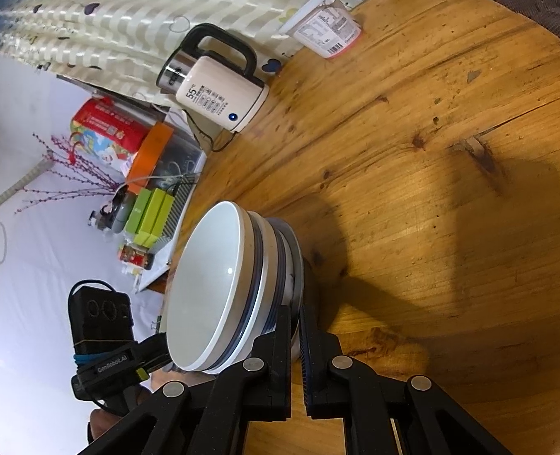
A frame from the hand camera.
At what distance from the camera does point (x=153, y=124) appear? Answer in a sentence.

Point (x=153, y=124) sits about 0.849 metres away.

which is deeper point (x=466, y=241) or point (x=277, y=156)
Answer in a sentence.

The more distant is point (x=277, y=156).

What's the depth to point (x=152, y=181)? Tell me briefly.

0.793 metres, roughly.

